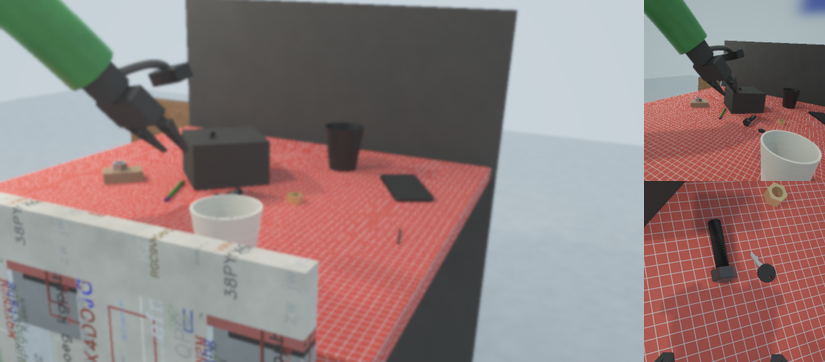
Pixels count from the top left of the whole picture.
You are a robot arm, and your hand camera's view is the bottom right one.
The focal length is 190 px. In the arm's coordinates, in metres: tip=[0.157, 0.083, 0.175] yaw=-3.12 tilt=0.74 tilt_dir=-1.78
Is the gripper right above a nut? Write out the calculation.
Nut: pixel (777, 191)
Going straight down, the gripper lands at: (702, 339)
Offset right in the picture ~ 0.092 m
Offset up in the picture ~ 0.194 m
Picture right, in the arm's axes = (cos(yaw), sin(yaw)) = (cos(-3.12), sin(-3.12)) = (-1.000, -0.022)
Picture up, in the arm's axes = (-sin(yaw), cos(yaw)) = (0.022, -1.000)
Move = offset right * picture right + offset up * picture up = 0.092 * (-1.000, -0.022) + 0.194 * (0.022, -1.000) = (-0.088, -0.196) m
Goal = tip + move = (0.157, 0.083) + (-0.088, -0.196) = (0.069, -0.113) m
Length of the move = sqrt((-0.088)**2 + (-0.196)**2) = 0.215 m
Lined up (within 0.02 m)? 0.215 >= 0.02, so no
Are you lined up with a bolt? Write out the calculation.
Bolt: pixel (720, 254)
Going straight down, the gripper lands at: (702, 339)
Offset right in the picture ~ 0.013 m
Offset up in the picture ~ 0.089 m
Picture right, in the arm's axes = (cos(yaw), sin(yaw)) = (cos(-3.12), sin(-3.12)) = (-1.000, -0.022)
Picture up, in the arm's axes = (-sin(yaw), cos(yaw)) = (0.022, -1.000)
Move = offset right * picture right + offset up * picture up = 0.013 * (-1.000, -0.022) + 0.089 * (0.022, -1.000) = (-0.011, -0.089) m
Goal = tip + move = (0.157, 0.083) + (-0.011, -0.089) = (0.146, -0.006) m
Length of the move = sqrt((-0.011)**2 + (-0.089)**2) = 0.090 m
Lined up (within 0.02 m)? 0.090 >= 0.02, so no
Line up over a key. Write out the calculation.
Key: pixel (764, 269)
Going straight down, the gripper lands at: (702, 339)
Offset right in the picture ~ 0.070 m
Offset up in the picture ~ 0.081 m
Picture right, in the arm's axes = (cos(yaw), sin(yaw)) = (cos(-3.12), sin(-3.12)) = (-1.000, -0.022)
Picture up, in the arm's axes = (-sin(yaw), cos(yaw)) = (0.022, -1.000)
Move = offset right * picture right + offset up * picture up = 0.070 * (-1.000, -0.022) + 0.081 * (0.022, -1.000) = (-0.068, -0.083) m
Goal = tip + move = (0.157, 0.083) + (-0.068, -0.083) = (0.089, 0.000) m
Length of the move = sqrt((-0.068)**2 + (-0.083)**2) = 0.107 m
Lined up to begin with (within 0.02 m)? 0.107 >= 0.02, so no
